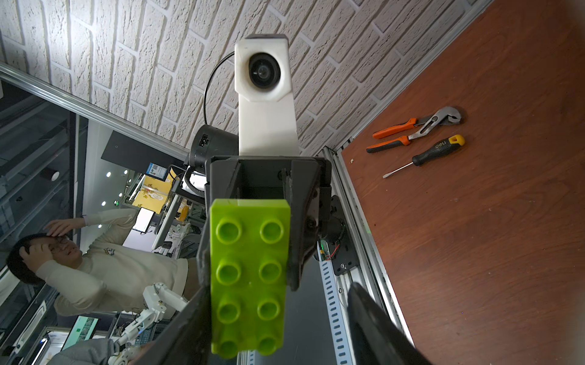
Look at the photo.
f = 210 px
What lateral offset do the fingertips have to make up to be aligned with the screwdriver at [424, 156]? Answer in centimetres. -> It's 28.2 cm to the right.
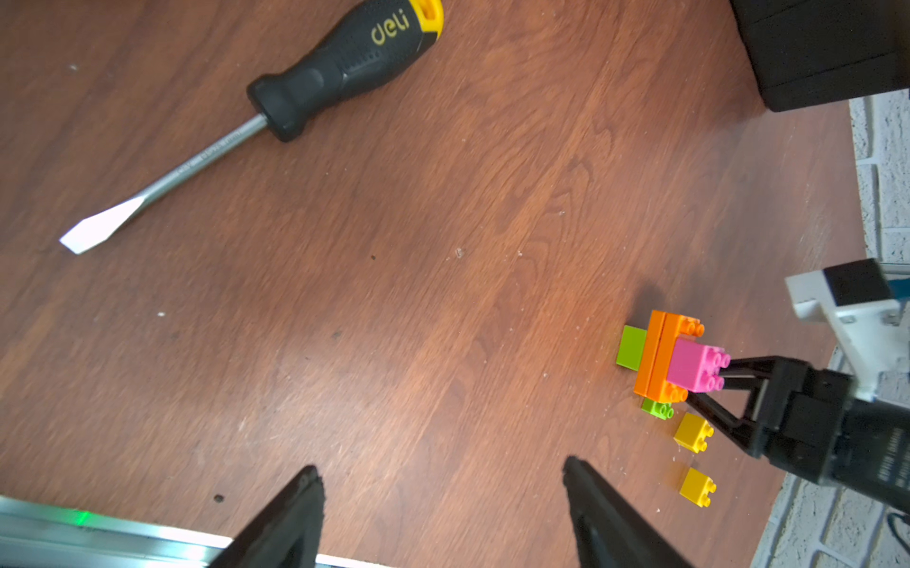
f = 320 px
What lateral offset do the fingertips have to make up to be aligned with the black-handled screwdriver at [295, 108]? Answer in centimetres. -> It's 5.9 cm to the left.
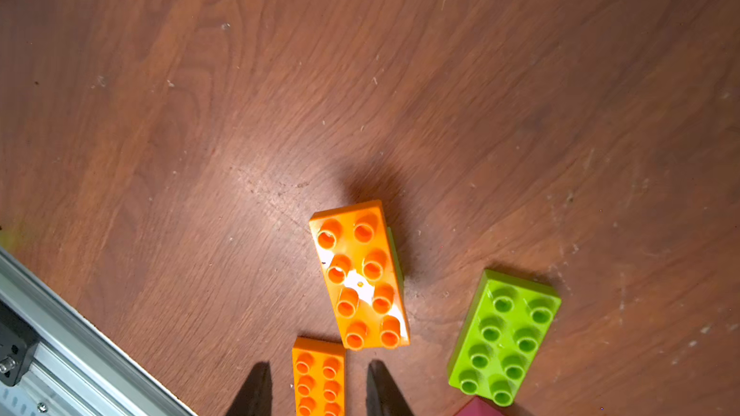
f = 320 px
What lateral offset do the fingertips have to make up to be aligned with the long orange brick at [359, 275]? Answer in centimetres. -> It's 1.5 cm to the right.
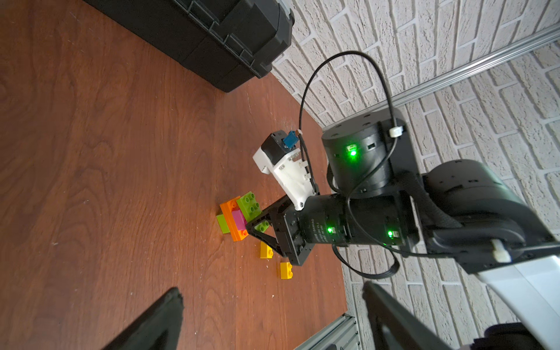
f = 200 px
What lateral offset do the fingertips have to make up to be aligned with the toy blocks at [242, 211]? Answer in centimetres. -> It's 5.4 cm to the left.
